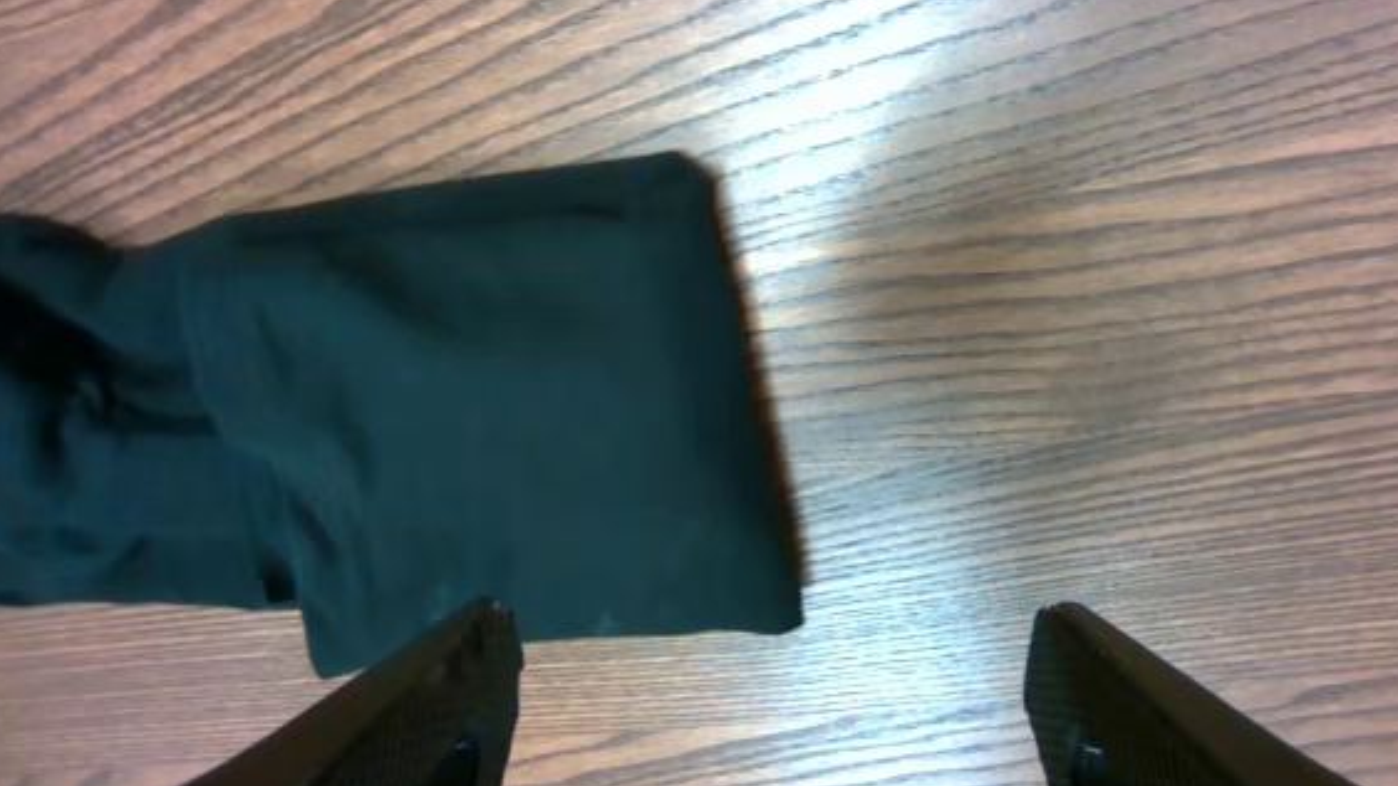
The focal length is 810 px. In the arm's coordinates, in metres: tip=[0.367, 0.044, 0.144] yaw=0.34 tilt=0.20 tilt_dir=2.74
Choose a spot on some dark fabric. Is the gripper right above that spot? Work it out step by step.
Dark fabric: at (412, 417)
Going straight down, the gripper lands at: (852, 320)
Offset right in the image ≈ -0.141 m
Offset up in the image ≈ -0.037 m
Image right, in the arm's axes = (cos(yaw), sin(yaw)) = (cos(0.34), sin(0.34)) = (0.943, 0.333)
Image up, in the arm's axes = (-sin(yaw), cos(yaw)) = (-0.333, 0.943)
Move = offset right × image right + offset up × image up = -0.141 × (0.943, 0.333) + (-0.037) × (-0.333, 0.943) = (-0.121, -0.082) m
Goal = tip + move = (0.367, 0.044) + (-0.121, -0.082) = (0.246, -0.038) m
Distance to move = √((-0.121)² + (-0.082)²) = 0.146 m
Lined up (within 0.02 m)? 0.146 ≥ 0.02, so no
